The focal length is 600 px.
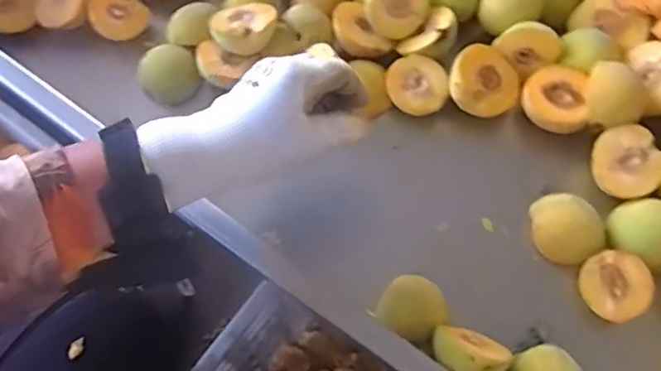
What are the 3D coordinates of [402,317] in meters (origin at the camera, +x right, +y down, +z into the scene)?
(0.057, 0.105, 0.479)

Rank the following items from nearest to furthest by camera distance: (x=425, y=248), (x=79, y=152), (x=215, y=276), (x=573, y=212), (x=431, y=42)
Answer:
1. (x=79, y=152)
2. (x=573, y=212)
3. (x=431, y=42)
4. (x=425, y=248)
5. (x=215, y=276)

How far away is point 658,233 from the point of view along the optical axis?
1.592ft

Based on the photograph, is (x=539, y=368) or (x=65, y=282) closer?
(x=65, y=282)

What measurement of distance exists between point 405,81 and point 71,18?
33.7 cm

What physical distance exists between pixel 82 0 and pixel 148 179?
313 millimetres

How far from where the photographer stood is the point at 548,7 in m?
0.60

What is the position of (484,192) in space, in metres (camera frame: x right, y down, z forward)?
(0.155, 0.007, 0.604)

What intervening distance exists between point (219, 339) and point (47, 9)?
0.37 metres

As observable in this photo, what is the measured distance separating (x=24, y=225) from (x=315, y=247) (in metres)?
0.33

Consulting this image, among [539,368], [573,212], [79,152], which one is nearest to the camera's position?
[79,152]

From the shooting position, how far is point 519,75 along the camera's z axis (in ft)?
1.86

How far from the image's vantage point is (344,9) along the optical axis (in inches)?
23.11

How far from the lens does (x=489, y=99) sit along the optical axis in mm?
547

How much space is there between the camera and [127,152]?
0.38 metres

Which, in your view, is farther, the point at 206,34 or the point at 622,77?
the point at 206,34

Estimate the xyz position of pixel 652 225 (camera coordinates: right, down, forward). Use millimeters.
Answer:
(262, 33, 491)

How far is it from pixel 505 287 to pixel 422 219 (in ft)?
0.35

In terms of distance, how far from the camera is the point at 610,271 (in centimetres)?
48.0

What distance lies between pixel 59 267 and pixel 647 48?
1.735ft

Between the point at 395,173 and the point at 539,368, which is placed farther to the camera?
the point at 395,173

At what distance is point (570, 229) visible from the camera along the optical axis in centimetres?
50.1

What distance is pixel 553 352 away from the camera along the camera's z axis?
0.45 meters
